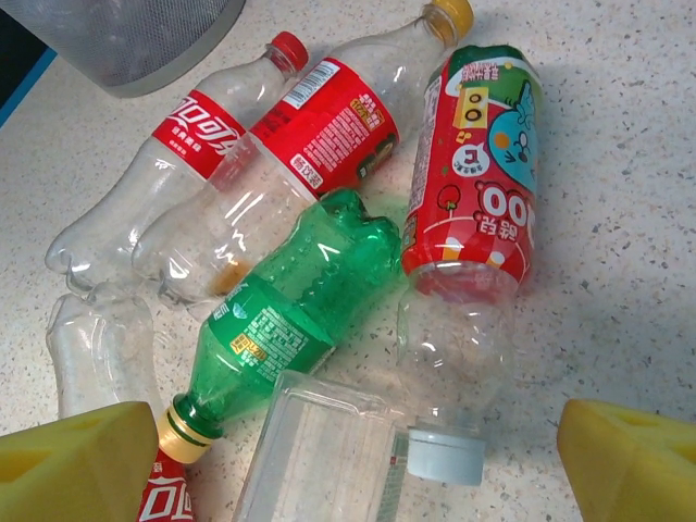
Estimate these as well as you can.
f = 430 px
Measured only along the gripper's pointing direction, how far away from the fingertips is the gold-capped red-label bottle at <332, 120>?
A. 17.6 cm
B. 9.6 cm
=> A
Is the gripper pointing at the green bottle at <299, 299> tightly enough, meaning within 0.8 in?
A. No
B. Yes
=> A
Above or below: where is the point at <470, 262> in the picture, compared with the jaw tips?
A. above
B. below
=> A
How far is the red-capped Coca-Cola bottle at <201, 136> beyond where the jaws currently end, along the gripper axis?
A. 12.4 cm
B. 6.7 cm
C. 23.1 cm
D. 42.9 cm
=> C
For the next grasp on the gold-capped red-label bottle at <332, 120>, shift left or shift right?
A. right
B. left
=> B
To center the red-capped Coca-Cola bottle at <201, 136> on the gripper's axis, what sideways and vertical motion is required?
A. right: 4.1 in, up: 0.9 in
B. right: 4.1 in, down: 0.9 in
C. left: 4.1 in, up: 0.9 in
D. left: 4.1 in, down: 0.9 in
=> C
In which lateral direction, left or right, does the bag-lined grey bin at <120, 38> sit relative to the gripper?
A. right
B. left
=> B
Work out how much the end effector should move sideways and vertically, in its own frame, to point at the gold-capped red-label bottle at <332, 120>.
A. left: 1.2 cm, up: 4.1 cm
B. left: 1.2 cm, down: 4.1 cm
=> A
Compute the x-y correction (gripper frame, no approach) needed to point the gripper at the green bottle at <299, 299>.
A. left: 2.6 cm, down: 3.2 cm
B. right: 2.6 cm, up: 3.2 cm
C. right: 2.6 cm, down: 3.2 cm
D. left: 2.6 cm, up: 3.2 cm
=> A
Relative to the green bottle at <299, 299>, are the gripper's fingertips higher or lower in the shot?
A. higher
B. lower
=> B
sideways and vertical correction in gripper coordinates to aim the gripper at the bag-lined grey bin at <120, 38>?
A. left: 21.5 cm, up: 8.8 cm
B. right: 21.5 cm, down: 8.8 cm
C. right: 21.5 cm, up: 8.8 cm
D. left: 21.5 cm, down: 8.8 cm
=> A
